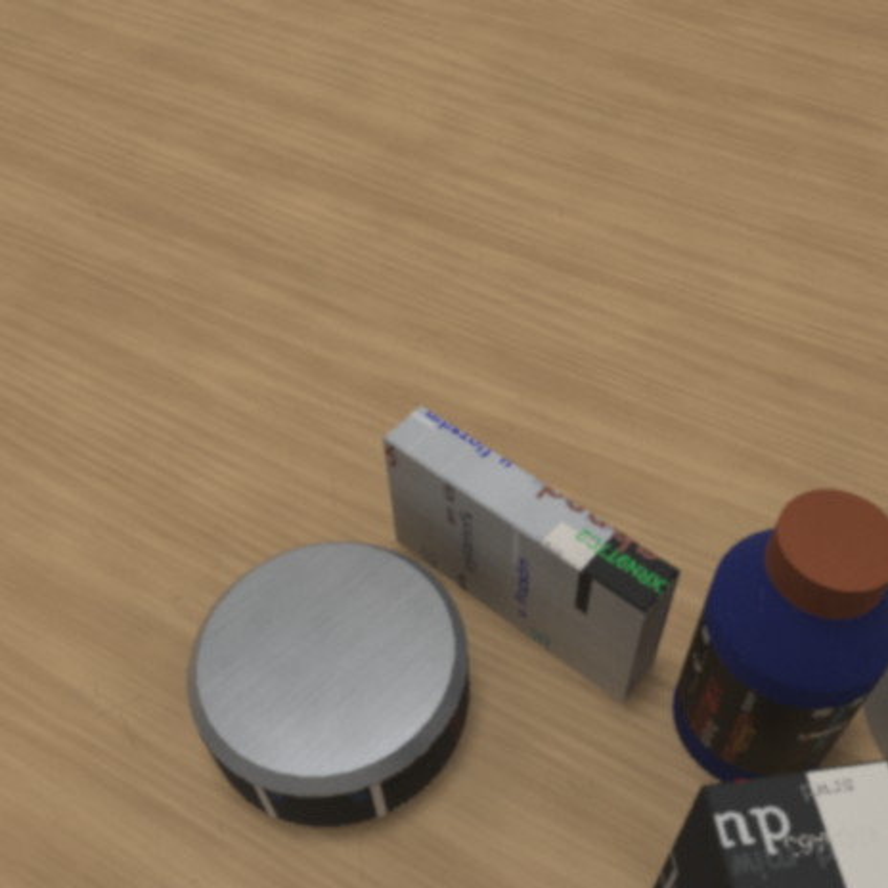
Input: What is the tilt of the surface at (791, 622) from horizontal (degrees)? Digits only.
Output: 59
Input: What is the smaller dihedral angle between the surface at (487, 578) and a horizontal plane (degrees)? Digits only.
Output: 90
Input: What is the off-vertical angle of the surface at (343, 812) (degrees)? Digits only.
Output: 0
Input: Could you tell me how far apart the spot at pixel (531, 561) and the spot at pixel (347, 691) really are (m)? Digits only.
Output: 0.067
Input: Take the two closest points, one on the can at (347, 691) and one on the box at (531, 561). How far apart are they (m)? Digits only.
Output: 0.015
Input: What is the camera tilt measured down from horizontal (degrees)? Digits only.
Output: 50
